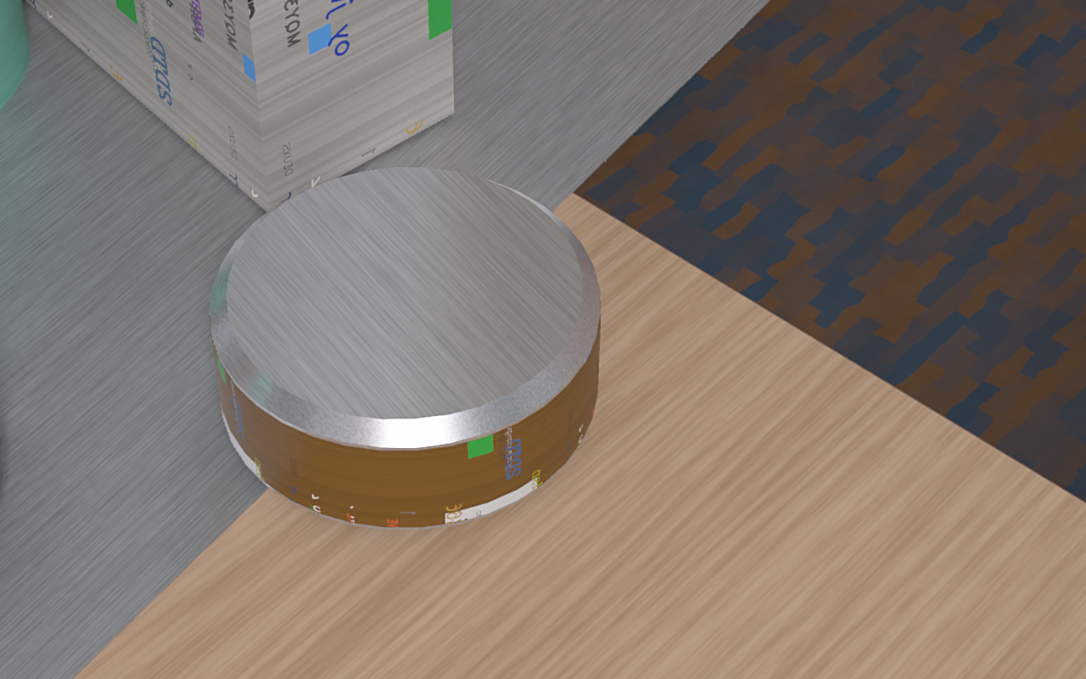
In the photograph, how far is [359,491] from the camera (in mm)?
488

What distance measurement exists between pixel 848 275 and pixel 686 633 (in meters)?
1.299

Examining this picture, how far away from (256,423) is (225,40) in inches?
3.97

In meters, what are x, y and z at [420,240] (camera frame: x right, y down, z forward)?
(-0.027, -0.022, 0.513)

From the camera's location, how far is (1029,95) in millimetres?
1908

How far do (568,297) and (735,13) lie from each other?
0.154 metres

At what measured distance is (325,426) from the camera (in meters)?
0.478

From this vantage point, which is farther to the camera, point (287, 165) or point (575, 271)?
point (287, 165)

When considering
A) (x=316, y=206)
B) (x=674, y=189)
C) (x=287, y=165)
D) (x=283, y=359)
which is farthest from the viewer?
(x=674, y=189)

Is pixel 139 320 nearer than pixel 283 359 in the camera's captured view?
No

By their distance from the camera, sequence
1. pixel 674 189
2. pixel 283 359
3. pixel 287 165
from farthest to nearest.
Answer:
pixel 674 189 → pixel 287 165 → pixel 283 359

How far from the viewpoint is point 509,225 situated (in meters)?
0.516

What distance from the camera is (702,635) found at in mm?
483

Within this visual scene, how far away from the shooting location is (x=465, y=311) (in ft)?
1.633

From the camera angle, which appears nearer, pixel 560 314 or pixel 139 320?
pixel 560 314

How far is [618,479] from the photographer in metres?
0.512

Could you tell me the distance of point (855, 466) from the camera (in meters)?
0.515

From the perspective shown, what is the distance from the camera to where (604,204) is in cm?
181.4

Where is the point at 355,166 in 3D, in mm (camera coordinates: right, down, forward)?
(-47, -43, 579)

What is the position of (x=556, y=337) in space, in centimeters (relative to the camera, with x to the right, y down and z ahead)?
(0.3, 0.0, 49.3)

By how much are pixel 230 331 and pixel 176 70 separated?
10.2 centimetres

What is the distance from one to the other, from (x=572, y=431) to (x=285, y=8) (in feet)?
0.388

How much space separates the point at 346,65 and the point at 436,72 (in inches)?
1.26
